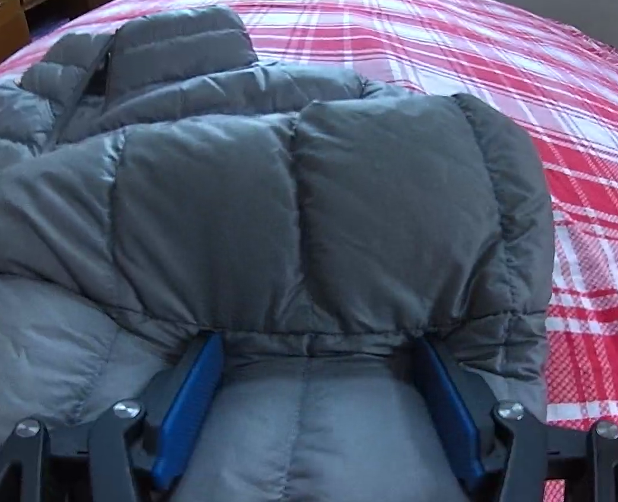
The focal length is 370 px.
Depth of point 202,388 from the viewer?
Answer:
Approx. 0.088 meters.
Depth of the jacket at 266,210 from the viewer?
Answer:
Approx. 0.108 meters.
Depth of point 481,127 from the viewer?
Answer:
Approx. 0.124 meters.
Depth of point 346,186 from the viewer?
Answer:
Approx. 0.111 meters.
